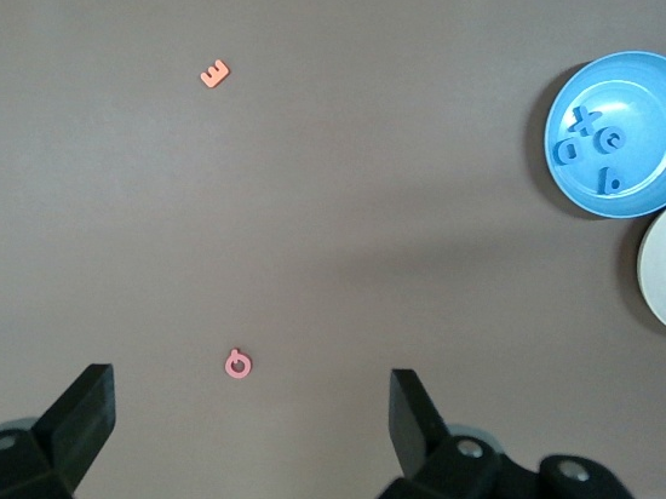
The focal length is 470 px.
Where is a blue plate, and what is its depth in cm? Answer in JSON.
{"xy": [643, 191], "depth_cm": 57.6}
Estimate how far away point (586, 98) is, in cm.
57.1
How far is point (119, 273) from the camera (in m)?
0.60
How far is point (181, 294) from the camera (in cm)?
60.4
